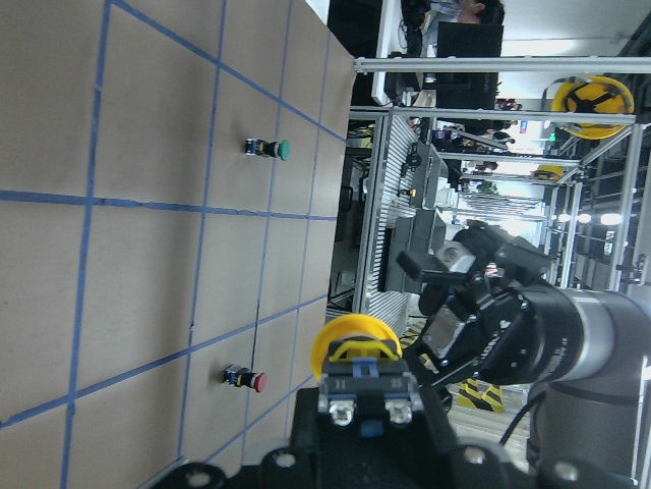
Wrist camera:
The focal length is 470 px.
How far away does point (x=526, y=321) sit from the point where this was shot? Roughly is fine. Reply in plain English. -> Looks like 12 inches.
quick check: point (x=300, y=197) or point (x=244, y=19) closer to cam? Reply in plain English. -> Point (x=244, y=19) is closer.
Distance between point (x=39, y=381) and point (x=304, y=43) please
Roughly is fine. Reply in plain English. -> That's roughly 34 inches.
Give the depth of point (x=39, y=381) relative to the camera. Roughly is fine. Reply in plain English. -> 21 inches.
